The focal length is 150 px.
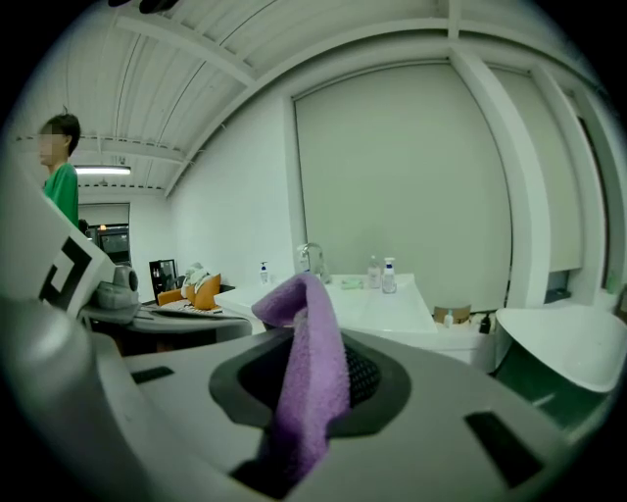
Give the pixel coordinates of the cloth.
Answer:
(308, 383)

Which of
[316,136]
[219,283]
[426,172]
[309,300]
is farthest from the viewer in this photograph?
[219,283]

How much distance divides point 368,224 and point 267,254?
0.805 m

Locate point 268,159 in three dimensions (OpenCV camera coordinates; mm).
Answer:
(-385, -786, 1096)

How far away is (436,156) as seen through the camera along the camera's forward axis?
0.704 meters

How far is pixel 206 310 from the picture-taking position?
1.354 m

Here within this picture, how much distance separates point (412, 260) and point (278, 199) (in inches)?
41.19

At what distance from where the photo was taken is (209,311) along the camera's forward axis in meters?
1.326

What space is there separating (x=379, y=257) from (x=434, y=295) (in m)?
0.465

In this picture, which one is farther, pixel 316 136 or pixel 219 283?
pixel 219 283

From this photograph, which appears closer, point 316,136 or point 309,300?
point 309,300

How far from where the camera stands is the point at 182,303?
1.573 metres

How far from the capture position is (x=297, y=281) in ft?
0.353

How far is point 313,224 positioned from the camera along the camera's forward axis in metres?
1.157

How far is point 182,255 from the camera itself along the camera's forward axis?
7.477 feet

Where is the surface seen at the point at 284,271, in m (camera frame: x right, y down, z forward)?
(-0.229, 0.141, 1.106)

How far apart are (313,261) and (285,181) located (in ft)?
2.107

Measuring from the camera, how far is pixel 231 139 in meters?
1.346
